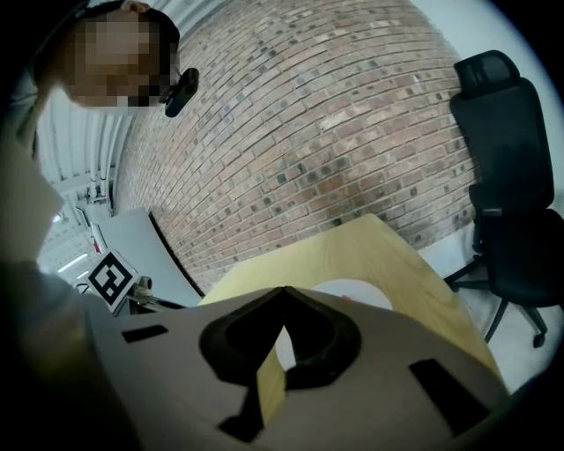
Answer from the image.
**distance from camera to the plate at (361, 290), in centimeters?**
approximately 16.0 centimeters

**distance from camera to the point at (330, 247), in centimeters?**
approximately 33.7 centimeters

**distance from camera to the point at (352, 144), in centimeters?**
approximately 46.6 centimeters

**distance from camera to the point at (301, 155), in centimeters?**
approximately 53.9 centimeters

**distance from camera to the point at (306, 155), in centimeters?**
approximately 53.4 centimeters

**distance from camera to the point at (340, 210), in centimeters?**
approximately 57.7 centimeters

